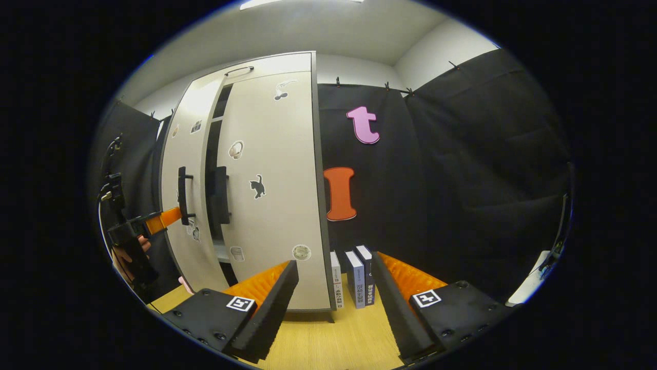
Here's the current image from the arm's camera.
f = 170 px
the camera and the surface at (359, 285) more than 0.4 metres apart? True or false?
Answer:
true
Find the depth of the surface at (286, 233). No need to be exact.
Answer:
0.33 metres
Tell me if the surface at (425, 96) is beyond 2 metres from the camera. True or false?
Answer:
false
Estimate the camera's range to the surface at (460, 193). No need to be exact.
Answer:
0.68 metres
Camera distance of the surface at (331, 301)? No need to be exact.
Answer:
0.35 metres
Which one is farther, camera-wise: the surface at (316, 272) or the surface at (458, 237)?
Answer:
the surface at (458, 237)
